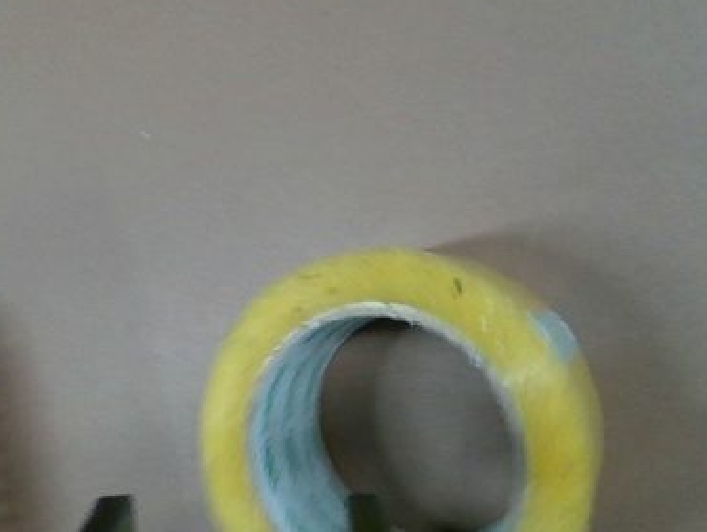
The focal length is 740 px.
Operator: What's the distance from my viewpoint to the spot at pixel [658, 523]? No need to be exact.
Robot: About 8 in
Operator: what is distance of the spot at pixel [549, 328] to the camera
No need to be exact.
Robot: About 7 in
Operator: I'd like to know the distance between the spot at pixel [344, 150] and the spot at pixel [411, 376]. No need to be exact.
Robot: About 3 in
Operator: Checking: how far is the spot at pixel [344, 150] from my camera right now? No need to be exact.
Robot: About 10 in
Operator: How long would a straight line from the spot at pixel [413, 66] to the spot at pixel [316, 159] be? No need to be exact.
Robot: About 2 in
